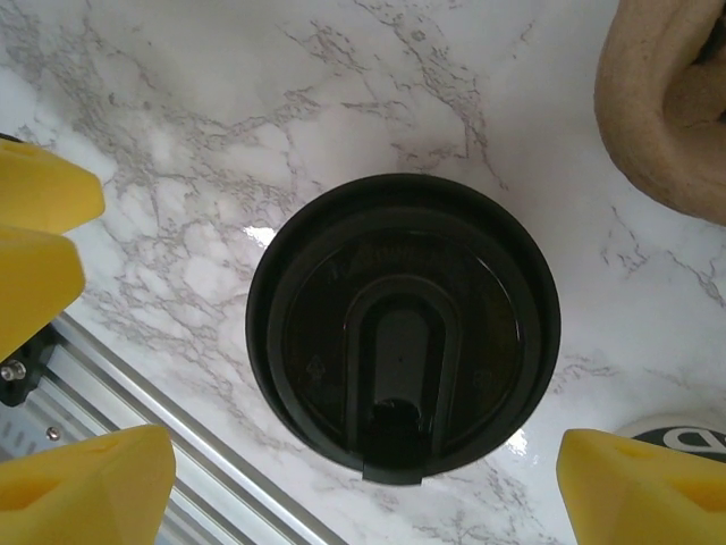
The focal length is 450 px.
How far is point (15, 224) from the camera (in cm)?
15.6
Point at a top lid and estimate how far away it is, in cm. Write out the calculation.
Location: (404, 309)
Edges: (264, 395), (541, 256)
Apparent span = √((541 − 264)² + (395 − 256)²) = 310 px
Physical span ≈ 8.5 cm
Distance = focal length × physical span / apparent span = 450 × 8.5 / 310 = 12.3 cm
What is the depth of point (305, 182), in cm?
21.0
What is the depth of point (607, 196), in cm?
17.8
